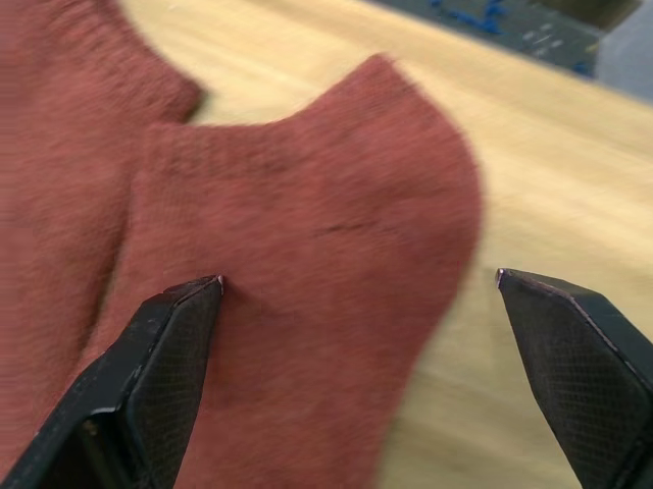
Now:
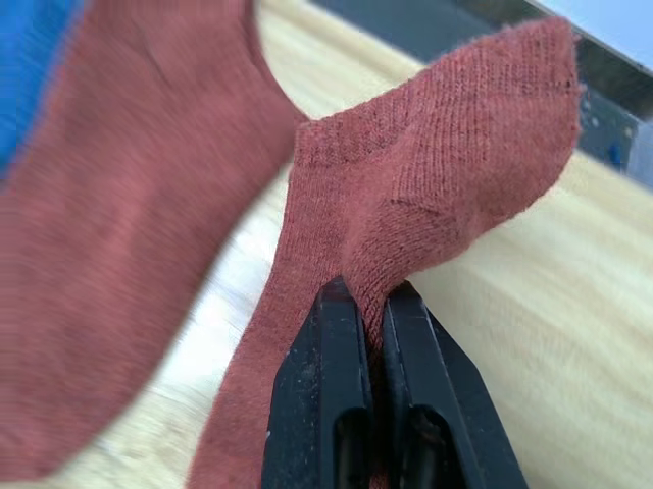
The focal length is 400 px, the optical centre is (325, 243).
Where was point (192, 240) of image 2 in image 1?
[63, 268]
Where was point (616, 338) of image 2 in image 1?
[626, 285]
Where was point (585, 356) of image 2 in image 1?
hidden
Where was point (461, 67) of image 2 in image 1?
moved
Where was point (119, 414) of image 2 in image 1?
out of view
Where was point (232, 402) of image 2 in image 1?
hidden
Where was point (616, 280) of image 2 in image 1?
[615, 212]
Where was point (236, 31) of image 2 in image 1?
out of view
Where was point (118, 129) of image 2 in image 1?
out of view
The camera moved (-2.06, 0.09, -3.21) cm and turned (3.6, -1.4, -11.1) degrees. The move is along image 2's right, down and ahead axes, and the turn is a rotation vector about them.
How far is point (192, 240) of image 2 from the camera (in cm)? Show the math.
Match in image 1: (63, 268)
Lens distortion: small
Corrected for the turn = (63, 268) rotated by (-3.6, 1.4, 11.1) degrees = (74, 243)
Shift in x = 74 - 192 = -118 px
Pixels from centre = 74 - 325 = -251 px
Depth = (focal length * move right - pixels from centre * move ahead) / shift = (400 * (-2.06) - (-251) * (-3.21)) / (-118) = (-824 - 805.71) / (-118) = -1629.71 / (-118) = 13.8 cm
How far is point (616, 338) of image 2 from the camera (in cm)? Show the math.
Match in image 1: (626, 285)
Lens distortion: small
Corrected for the turn = (626, 285) rotated by (-3.6, 1.4, 11.1) degrees = (629, 372)
Shift in y = 372 - 338 = 34 px
Pixels from centre = 372 - 243 = 129 px
Depth = (focal length * move down - pixels from centre * move ahead) / shift = (400 * 0.09 - 129 * (-3.21)) / 34 = (36 - (-414.09)) / 34 = 450.09 / 34 = 13.2 cm
